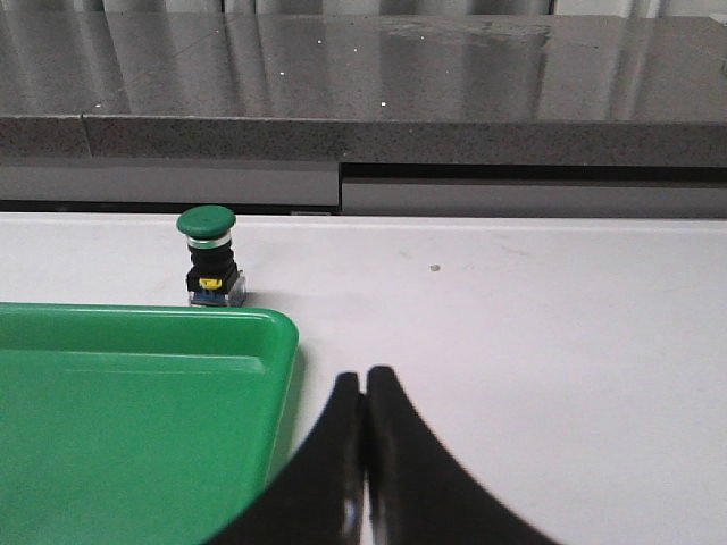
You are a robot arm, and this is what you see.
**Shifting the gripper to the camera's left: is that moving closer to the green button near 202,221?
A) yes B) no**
A

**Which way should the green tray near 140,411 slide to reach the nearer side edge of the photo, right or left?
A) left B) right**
A

